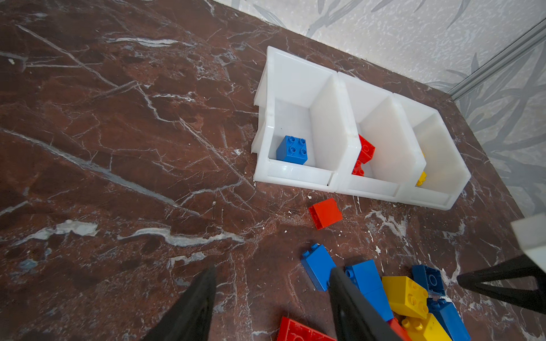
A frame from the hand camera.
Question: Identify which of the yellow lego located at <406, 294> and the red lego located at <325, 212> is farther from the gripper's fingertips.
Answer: the yellow lego

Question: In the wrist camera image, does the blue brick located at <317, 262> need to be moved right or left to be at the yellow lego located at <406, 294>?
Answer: right

